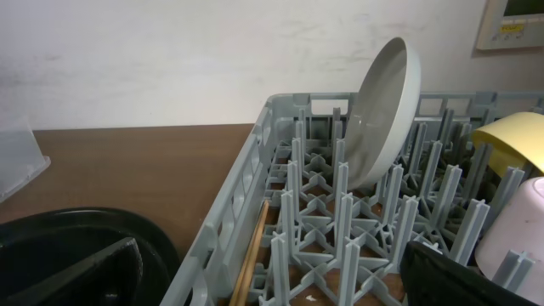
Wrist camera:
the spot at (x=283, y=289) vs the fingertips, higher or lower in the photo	lower
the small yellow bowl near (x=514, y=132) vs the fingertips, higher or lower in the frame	higher
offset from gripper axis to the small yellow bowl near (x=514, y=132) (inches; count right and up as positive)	(9.7, -1.0)
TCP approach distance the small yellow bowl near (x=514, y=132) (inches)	7.4
